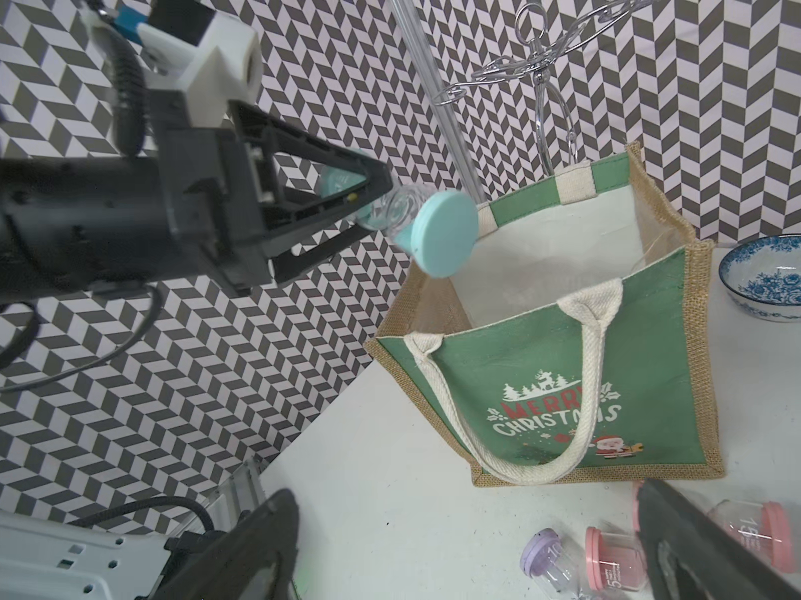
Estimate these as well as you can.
Question: remaining fingertip advance to the canvas bag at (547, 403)? Tell me briefly.
Answer: Looks like 148 millimetres.

Question: Where does the canvas bag sit laterally compared with the fingertips? Reply in plain English.
Answer: 79 millimetres to the right to line up with the canvas bag.

